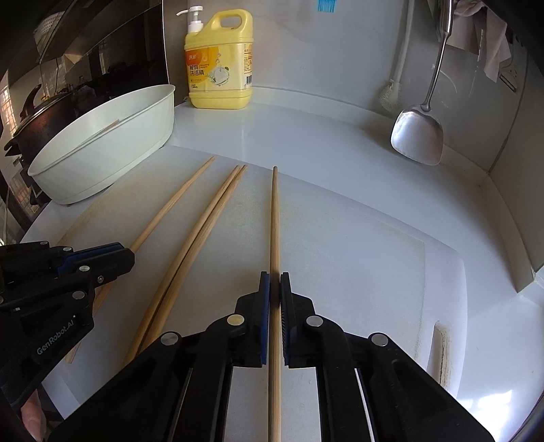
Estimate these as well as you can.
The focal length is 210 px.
(1) I'm trying to figure out if the surface at (x=350, y=75) or the surface at (x=432, y=127) is closer to the camera. Which? Tell me briefly.
Solution: Closer: the surface at (x=432, y=127)
(2) Distance from camera to the surface at (x=312, y=157): does it exceed 50 centimeters?
Solution: no
(3) Which is nearer to us in this shot, the surface at (x=307, y=310) or the surface at (x=326, y=120)? Answer in a sentence.
Solution: The nearer one is the surface at (x=307, y=310).
(4) From the camera, how far is the surface at (x=428, y=260)? Tell me briefly.
Solution: Somewhere near 14.9 centimeters.
(5) Can you estimate how far the surface at (x=307, y=310) is from the surface at (x=289, y=357)? Tell me briefly.
Solution: Estimated: 2.5 centimeters.
